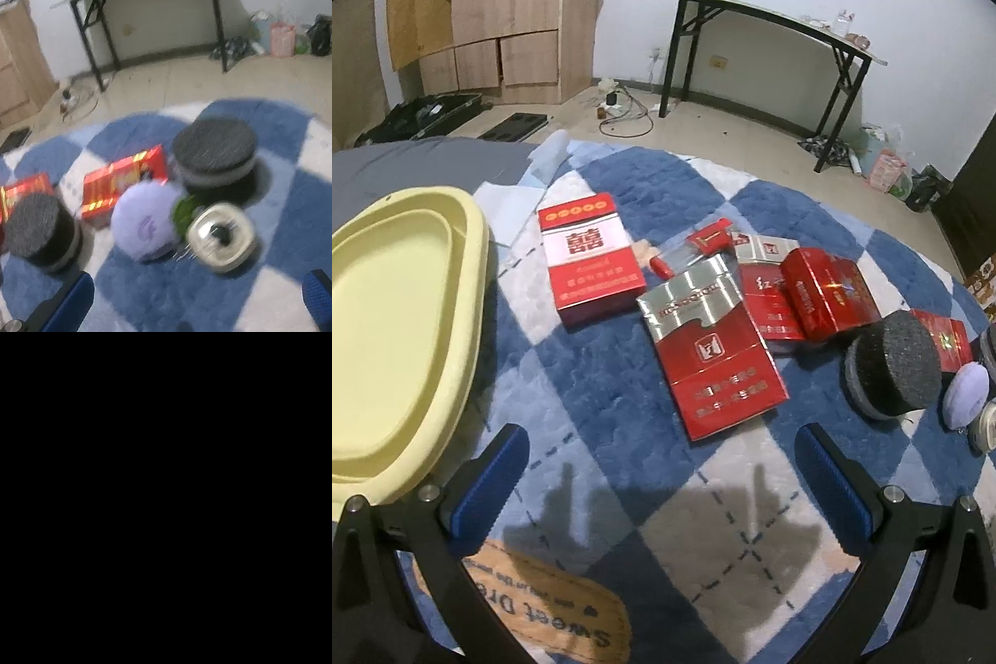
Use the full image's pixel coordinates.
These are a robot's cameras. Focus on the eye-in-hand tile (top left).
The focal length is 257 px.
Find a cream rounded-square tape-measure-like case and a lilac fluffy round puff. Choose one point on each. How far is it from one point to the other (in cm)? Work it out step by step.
Cream rounded-square tape-measure-like case: at (221, 239), depth ≈ 17.5 cm
Lilac fluffy round puff: at (147, 227), depth ≈ 18.9 cm
Offset in the image plane ≈ 5.4 cm
Depth offset = 18.9 - 17.5 = 1.4 cm
Distance = √(offset in the image plane² + depth offset²) = √(5.4² + 1.4²) = 5.6 cm
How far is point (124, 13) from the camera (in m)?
1.433
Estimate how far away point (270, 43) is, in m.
1.464
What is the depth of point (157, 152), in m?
0.240
